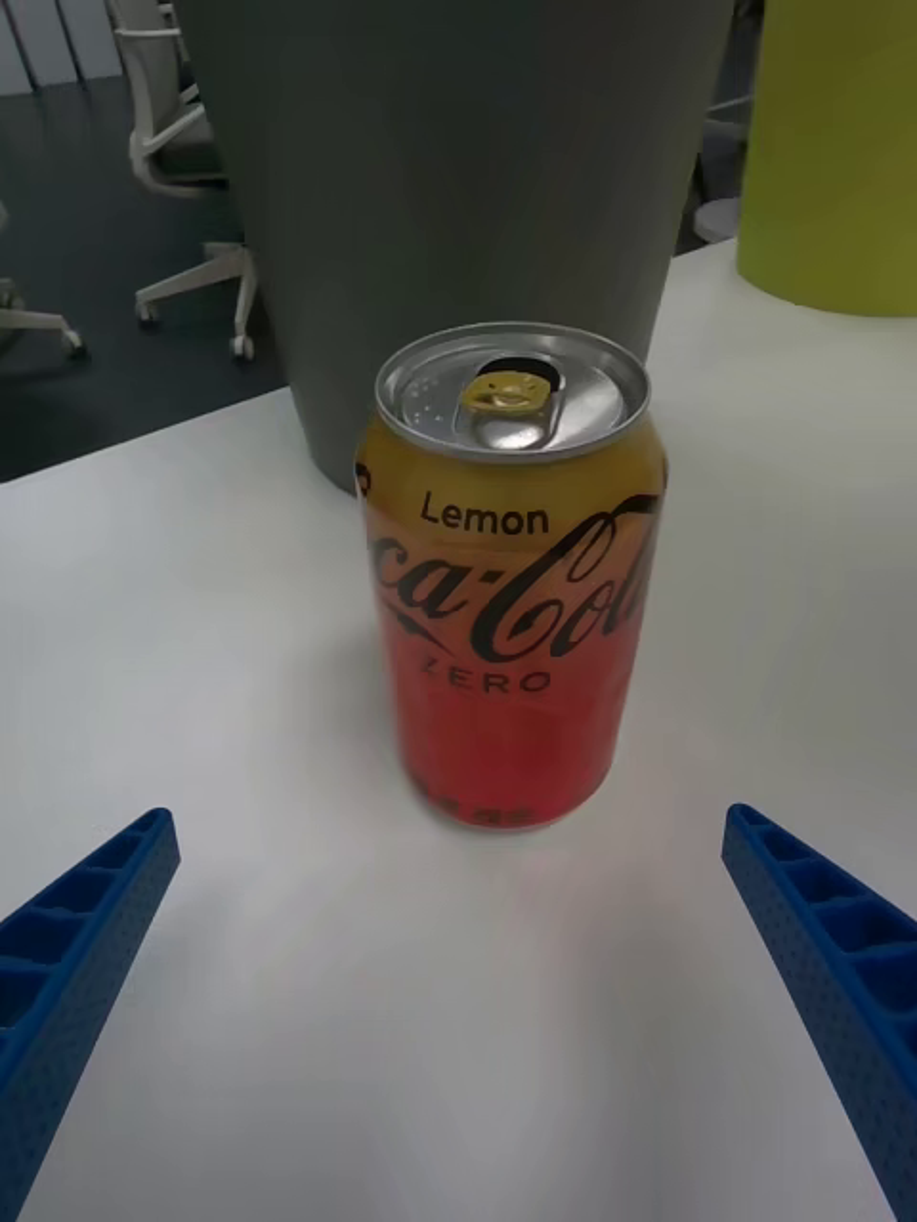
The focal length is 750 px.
Give the true size of the can seen at (512,594) along its longest axis. Tell me briefly.
=> 126 mm, roughly.
teleop here, will the can seen at (512,594) fit between the pads at 30 mm open?
=> no
Report the point-to-point distance between the gray bin seen at (461,172) and the can seen at (512,594). Answer in a sentence.
=> The distance is about 146 mm.
Who's closer to the camera, the gray bin seen at (461,172) or the can seen at (512,594)? Tell me briefly.
=> The can, I think.
